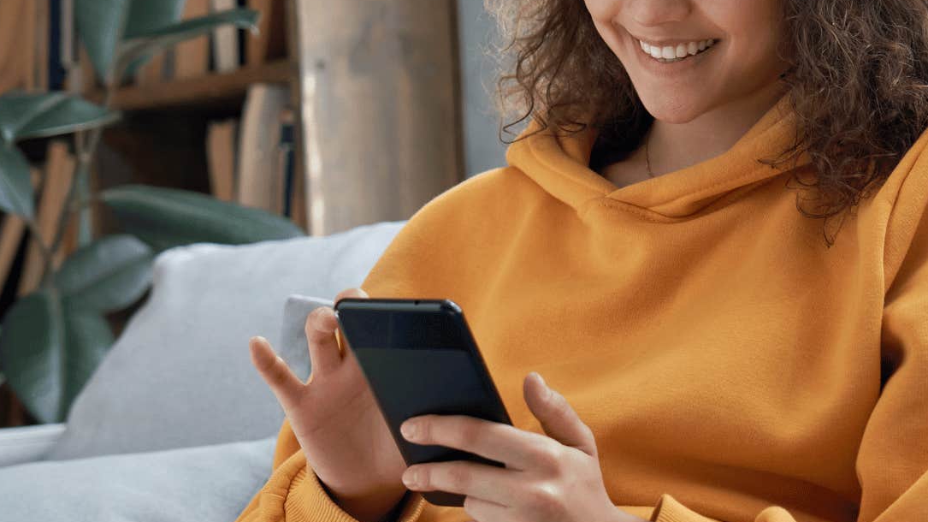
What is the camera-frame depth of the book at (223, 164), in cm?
250.6
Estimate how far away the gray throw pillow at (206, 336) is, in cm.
152.8
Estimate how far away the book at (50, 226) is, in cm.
269.3
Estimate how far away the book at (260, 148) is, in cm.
237.3
